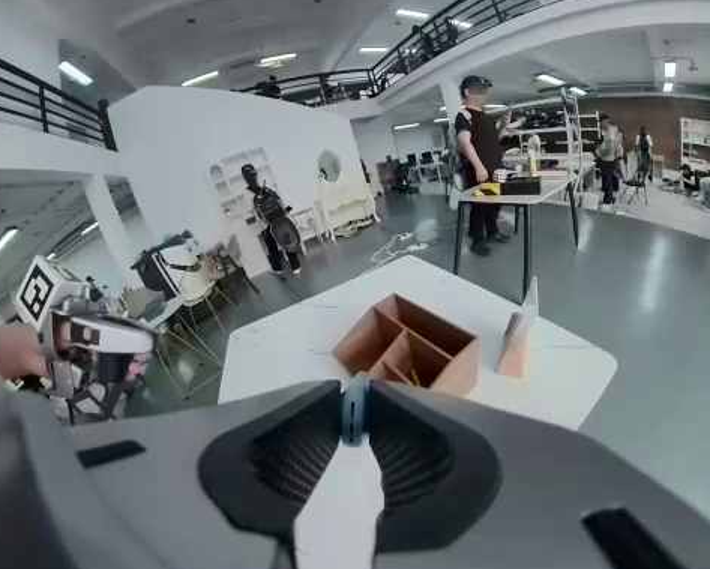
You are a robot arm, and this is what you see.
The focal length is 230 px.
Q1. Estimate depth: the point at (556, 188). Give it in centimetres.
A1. Roughly 110.5 centimetres from the viewpoint.

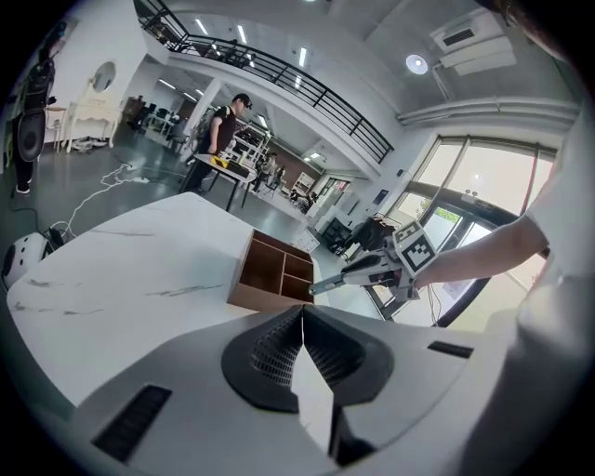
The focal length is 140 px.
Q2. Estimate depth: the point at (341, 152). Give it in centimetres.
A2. Roughly 350.9 centimetres from the viewpoint.

